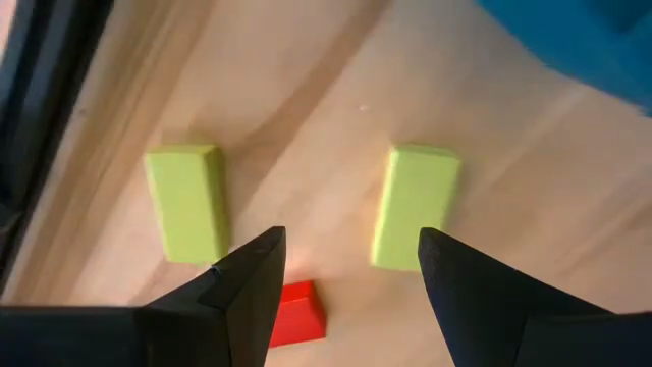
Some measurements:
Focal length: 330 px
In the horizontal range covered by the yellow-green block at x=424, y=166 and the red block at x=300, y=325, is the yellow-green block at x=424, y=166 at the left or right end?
right

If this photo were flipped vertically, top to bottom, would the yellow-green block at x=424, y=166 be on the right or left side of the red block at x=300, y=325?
right

